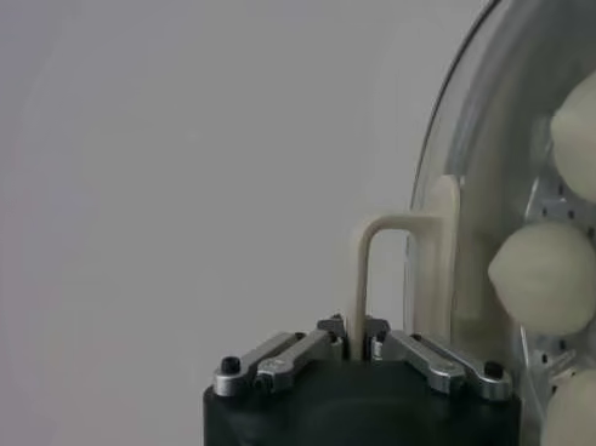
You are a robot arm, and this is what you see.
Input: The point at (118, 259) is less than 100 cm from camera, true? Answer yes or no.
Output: yes
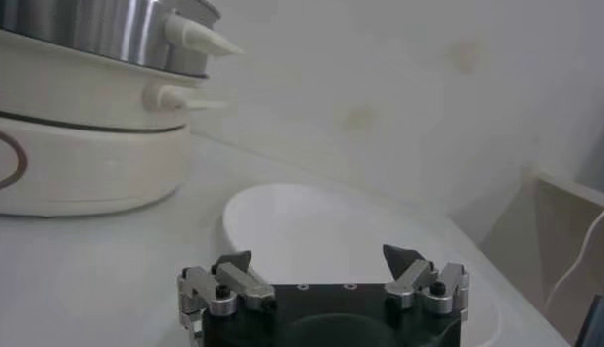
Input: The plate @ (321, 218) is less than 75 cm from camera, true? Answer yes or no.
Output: yes
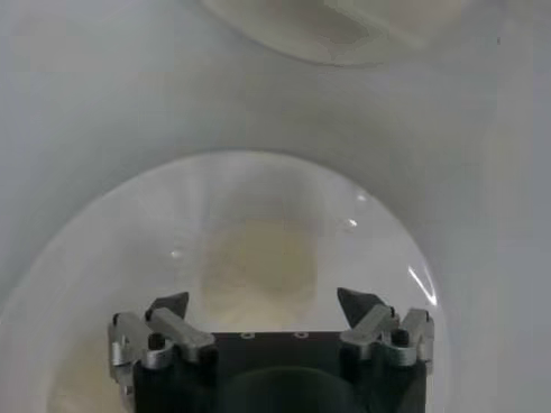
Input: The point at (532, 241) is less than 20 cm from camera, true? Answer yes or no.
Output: no
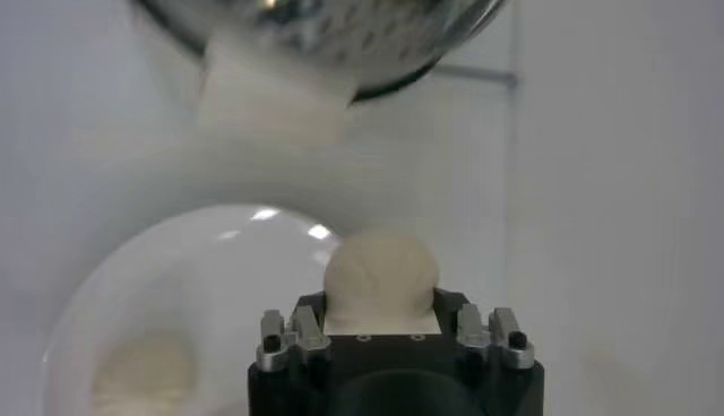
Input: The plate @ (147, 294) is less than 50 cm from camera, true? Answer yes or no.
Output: yes
